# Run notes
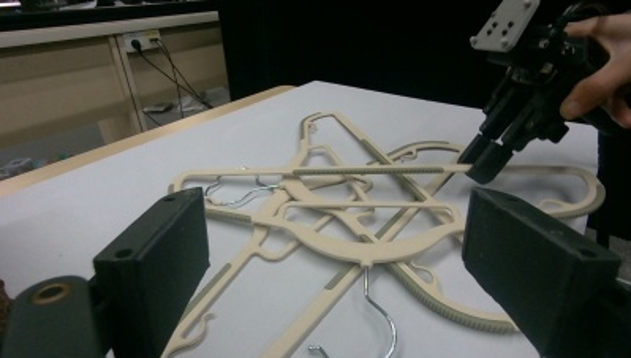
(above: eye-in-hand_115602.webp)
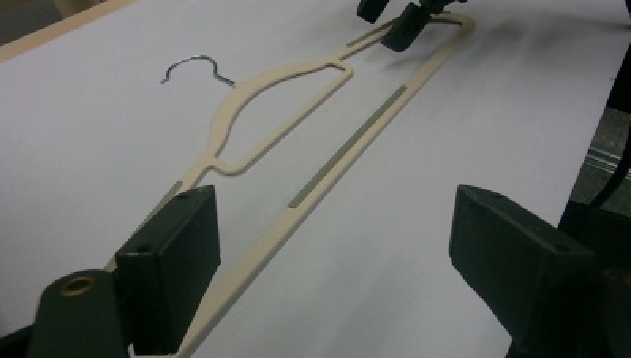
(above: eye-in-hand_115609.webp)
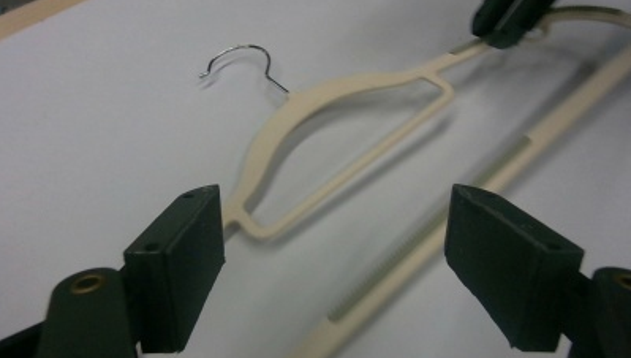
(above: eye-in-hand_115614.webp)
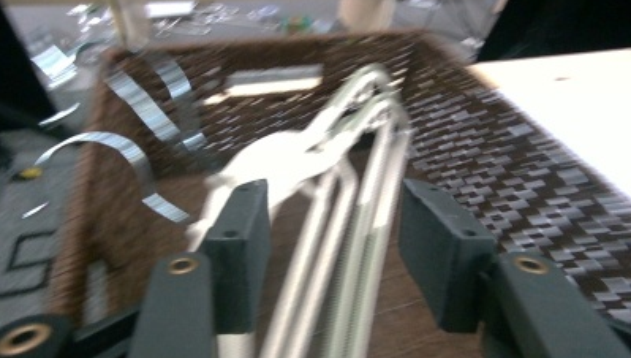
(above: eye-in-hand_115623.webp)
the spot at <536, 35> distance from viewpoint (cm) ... 130.0
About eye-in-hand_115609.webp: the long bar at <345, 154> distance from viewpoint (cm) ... 24.4
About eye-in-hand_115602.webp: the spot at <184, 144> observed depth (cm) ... 47.2
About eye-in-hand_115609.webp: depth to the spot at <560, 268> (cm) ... 6.7
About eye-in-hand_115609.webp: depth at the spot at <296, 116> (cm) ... 27.2
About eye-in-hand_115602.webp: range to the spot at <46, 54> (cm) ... 125.9
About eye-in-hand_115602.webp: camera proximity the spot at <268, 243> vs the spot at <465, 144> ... spot at <268, 243>
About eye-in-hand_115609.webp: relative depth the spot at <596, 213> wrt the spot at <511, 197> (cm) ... 15.2
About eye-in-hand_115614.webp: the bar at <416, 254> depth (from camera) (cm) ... 17.5
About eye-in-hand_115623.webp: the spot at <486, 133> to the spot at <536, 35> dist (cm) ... 137.3
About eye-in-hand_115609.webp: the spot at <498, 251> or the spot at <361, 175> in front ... spot at <498, 251>
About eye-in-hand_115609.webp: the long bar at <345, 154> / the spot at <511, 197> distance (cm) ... 11.0
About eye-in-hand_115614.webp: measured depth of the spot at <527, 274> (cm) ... 7.1
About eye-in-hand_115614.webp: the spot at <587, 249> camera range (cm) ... 17.7
